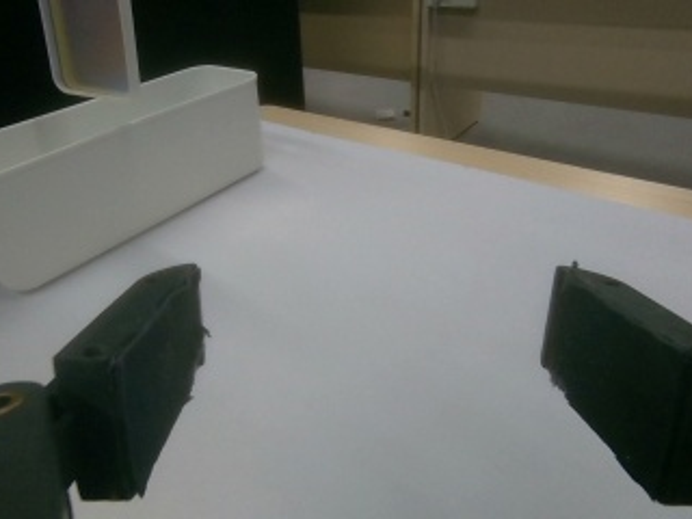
Tell me if the bin near 89,184 is nearer to the camera than 0.7 m. (yes/no)
=> yes
what depth is the spot at pixel 132,145 at
Use metres.
=> 0.370 m
Which has more distance from the camera: the spot at pixel 145,331 or the spot at pixel 686,169?
=> the spot at pixel 686,169
The spot at pixel 225,107: how much farther than the spot at pixel 63,370 in metres?
=> 0.368 m
